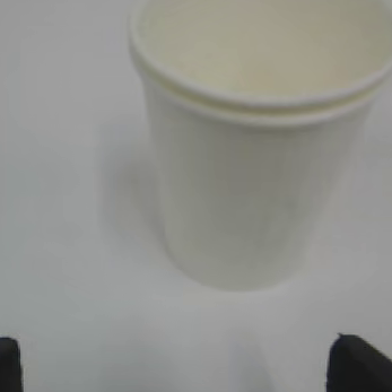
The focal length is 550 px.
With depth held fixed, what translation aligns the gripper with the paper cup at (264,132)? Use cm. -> Right: 2.1 cm and up: 4.8 cm.
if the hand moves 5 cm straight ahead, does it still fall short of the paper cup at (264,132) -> Nope.
